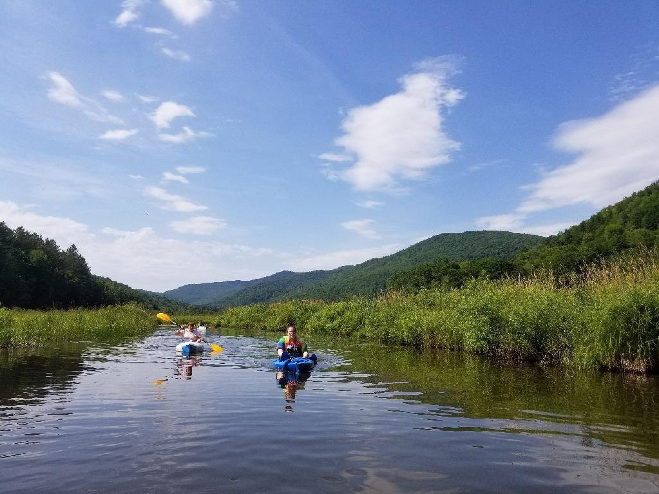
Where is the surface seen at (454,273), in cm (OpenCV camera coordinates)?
(2109, 448, 7564)

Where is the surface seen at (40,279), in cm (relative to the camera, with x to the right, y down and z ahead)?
(-4272, 488, 6623)

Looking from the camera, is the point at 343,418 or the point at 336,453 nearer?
the point at 336,453

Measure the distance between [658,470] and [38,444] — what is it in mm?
7429

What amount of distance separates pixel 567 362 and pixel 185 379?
1061 centimetres

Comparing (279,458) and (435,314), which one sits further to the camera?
(435,314)

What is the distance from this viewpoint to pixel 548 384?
34.5 ft

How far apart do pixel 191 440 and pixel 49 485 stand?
1.87 metres

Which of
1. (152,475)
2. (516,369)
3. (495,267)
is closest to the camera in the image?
(152,475)

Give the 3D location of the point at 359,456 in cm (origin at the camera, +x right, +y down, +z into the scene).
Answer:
(36, 252, 538)

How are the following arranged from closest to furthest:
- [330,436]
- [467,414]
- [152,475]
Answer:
[152,475], [330,436], [467,414]

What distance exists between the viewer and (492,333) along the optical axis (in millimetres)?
15114

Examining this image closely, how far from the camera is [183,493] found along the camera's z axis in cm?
424

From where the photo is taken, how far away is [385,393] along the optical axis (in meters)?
9.56

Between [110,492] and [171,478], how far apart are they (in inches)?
22.8

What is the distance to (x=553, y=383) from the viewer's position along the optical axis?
34.8ft

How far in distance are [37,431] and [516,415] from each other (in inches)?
293

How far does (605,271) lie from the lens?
15897 millimetres

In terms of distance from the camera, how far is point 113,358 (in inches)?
603

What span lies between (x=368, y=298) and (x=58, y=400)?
22.3 meters

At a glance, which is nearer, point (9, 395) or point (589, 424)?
point (589, 424)

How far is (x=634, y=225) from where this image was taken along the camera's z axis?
67.0m

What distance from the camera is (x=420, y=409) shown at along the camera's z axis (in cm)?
798
